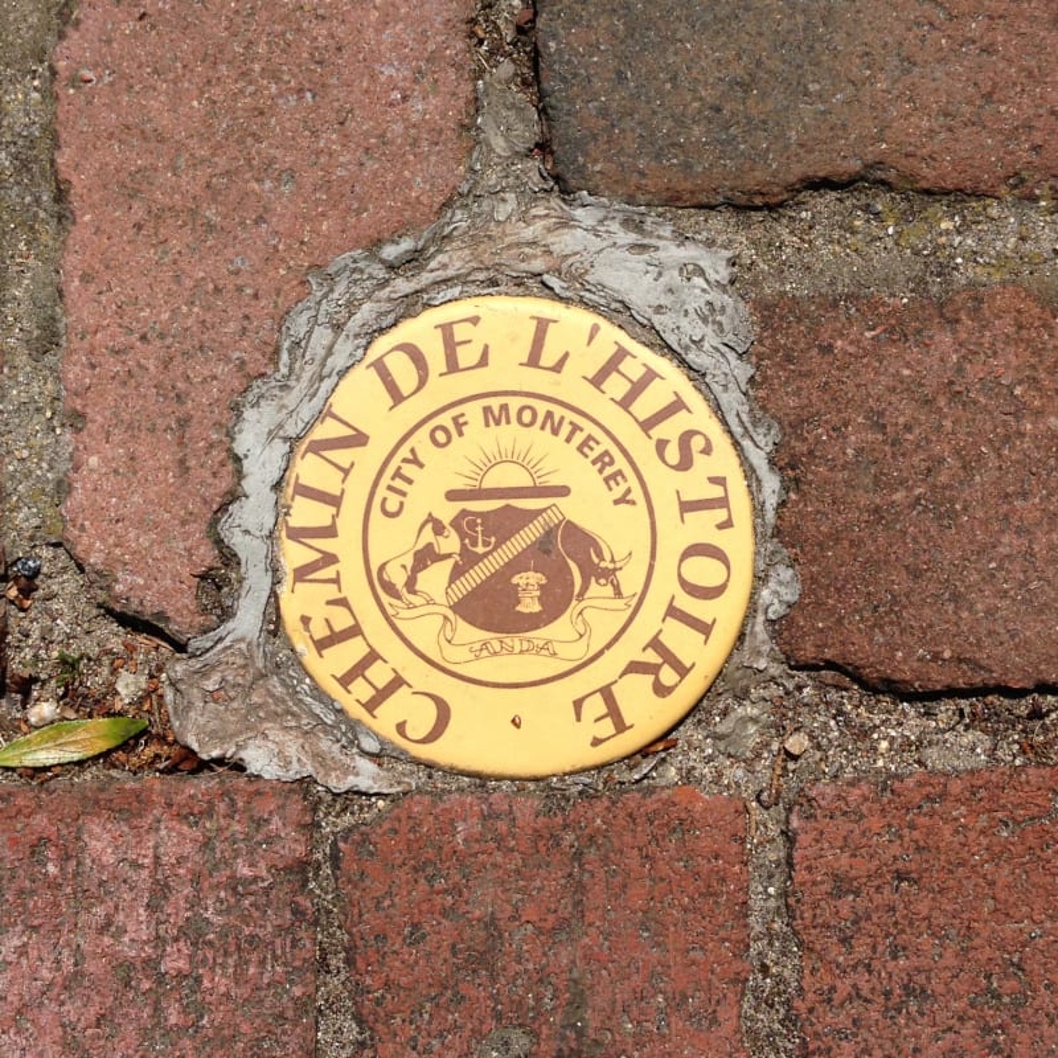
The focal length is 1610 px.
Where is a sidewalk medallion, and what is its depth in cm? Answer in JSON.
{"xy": [517, 540], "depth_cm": 35.5}
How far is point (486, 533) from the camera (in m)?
0.356
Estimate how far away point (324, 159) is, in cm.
36.4
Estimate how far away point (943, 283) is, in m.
0.363
